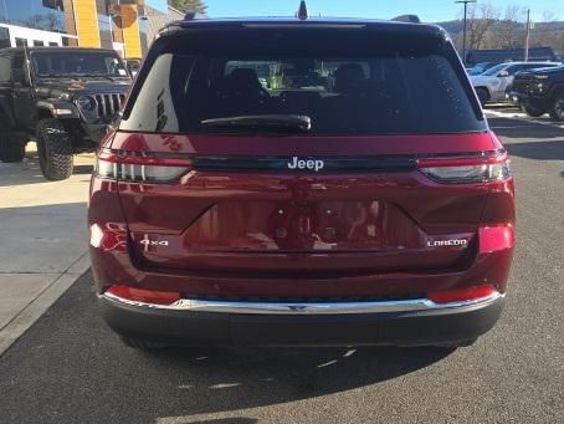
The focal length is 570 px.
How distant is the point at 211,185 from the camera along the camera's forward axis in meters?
2.33

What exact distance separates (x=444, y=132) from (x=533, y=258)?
10.1 ft

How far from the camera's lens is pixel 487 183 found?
2.38 metres

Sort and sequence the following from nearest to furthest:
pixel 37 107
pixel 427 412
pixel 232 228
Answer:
pixel 232 228, pixel 427 412, pixel 37 107

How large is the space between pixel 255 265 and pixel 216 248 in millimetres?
174

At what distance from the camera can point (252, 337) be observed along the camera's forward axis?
2424 mm

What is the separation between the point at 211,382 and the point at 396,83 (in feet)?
6.07

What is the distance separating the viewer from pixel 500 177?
2.41 meters

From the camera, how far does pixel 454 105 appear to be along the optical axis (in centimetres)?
253

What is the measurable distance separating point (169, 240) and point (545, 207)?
5704 millimetres

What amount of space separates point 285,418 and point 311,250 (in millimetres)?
969

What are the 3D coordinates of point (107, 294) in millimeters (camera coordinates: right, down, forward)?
(-770, 361, 2585)

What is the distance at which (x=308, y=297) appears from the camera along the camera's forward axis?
94.7 inches

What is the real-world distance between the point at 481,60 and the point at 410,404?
50.2 metres

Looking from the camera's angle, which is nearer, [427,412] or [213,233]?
[213,233]

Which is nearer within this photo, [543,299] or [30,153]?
[543,299]

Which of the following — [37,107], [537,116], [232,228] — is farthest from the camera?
[537,116]

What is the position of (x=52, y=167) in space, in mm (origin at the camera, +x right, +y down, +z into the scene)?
(-3343, -658, 8531)

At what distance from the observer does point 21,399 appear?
3.03 meters

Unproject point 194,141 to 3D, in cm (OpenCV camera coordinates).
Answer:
(-36, -29, 237)

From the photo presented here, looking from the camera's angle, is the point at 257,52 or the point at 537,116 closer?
the point at 257,52

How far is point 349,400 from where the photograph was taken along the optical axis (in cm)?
294

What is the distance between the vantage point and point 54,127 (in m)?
8.48
